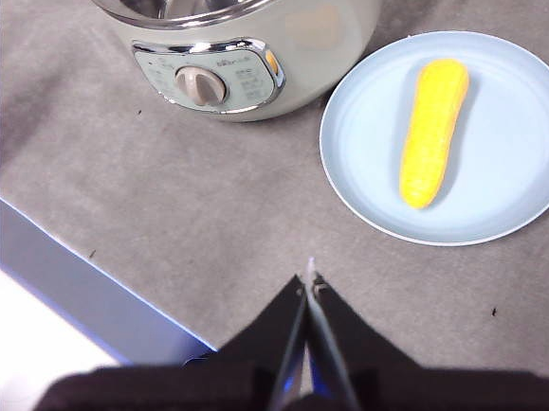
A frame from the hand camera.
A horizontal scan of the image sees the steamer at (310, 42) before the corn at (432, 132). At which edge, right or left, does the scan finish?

Right

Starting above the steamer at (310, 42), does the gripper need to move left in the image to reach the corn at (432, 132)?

No

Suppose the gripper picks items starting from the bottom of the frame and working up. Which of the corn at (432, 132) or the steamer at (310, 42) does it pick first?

The corn

